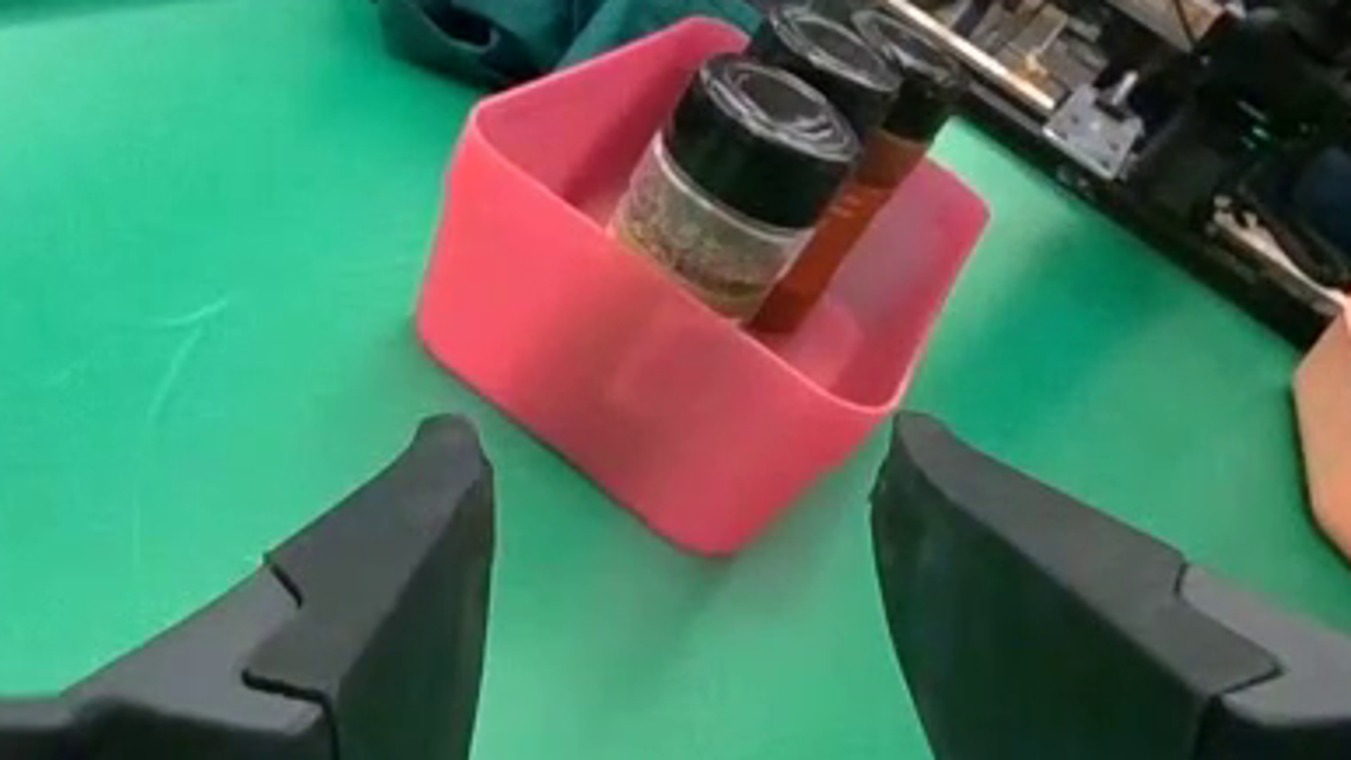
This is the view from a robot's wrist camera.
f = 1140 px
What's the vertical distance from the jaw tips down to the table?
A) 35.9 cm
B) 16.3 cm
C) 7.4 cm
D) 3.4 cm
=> B
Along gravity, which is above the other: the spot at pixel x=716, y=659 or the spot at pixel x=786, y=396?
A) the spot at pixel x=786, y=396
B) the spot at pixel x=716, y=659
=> A
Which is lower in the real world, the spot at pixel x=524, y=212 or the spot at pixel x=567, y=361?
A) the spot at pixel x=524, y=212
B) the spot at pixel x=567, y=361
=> B
